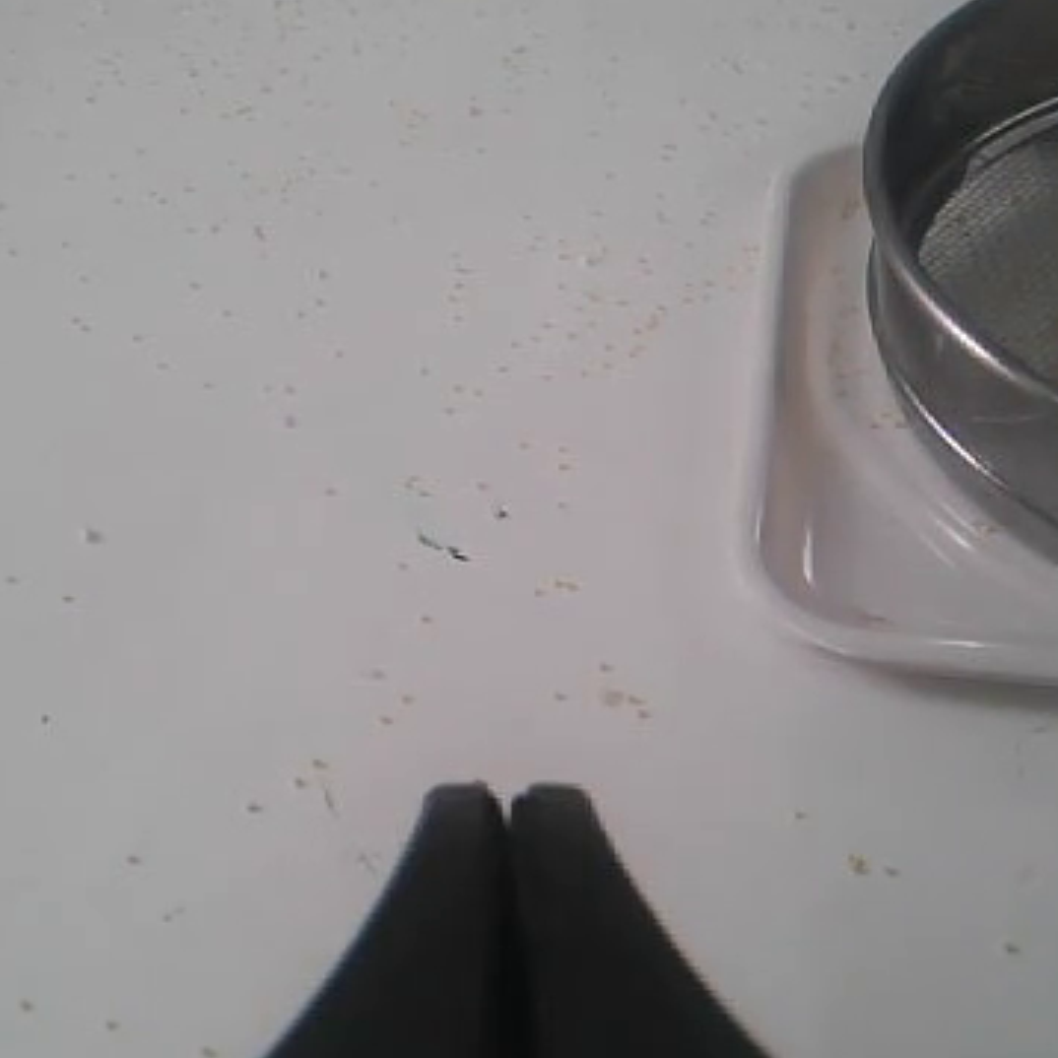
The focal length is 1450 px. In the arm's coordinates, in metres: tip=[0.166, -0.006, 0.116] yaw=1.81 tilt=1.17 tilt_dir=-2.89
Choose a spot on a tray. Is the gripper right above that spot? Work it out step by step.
Tray: pixel (891, 571)
Spot straight below the gripper: below the image
Offset right in the image ≈ 0.081 m
Offset up in the image ≈ 0.152 m
Image right, in the arm's axes = (cos(yaw), sin(yaw)) = (cos(1.81), sin(1.81)) = (-0.237, 0.972)
Image up, in the arm's axes = (-sin(yaw), cos(yaw)) = (-0.972, -0.237)
Move = offset right × image right + offset up × image up = 0.081 × (-0.237, 0.972) + 0.152 × (-0.972, -0.237) = (-0.167, 0.043) m
New position = tip + move = (0.166, -0.006) + (-0.167, 0.043) = (-0.001, 0.037) m
Length of the move = √((-0.167)² + 0.043²) = 0.172 m
Lined up (within 0.02 m)? 0.172 ≥ 0.02, so no
